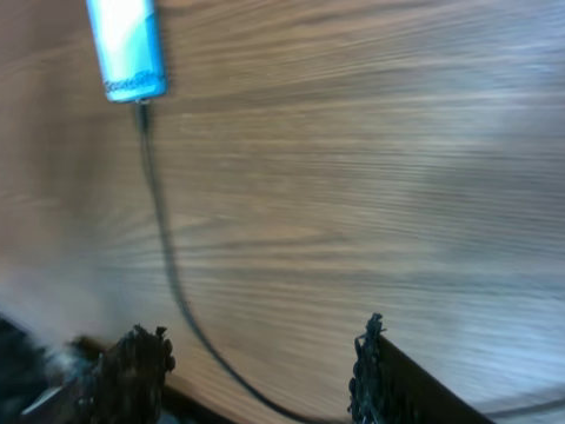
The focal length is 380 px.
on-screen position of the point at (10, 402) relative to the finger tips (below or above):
Below
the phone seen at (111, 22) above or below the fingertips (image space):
Above
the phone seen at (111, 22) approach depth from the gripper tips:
25.5cm
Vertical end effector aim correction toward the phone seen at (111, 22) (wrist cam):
Up
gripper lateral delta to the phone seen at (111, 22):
Left by 12.0cm
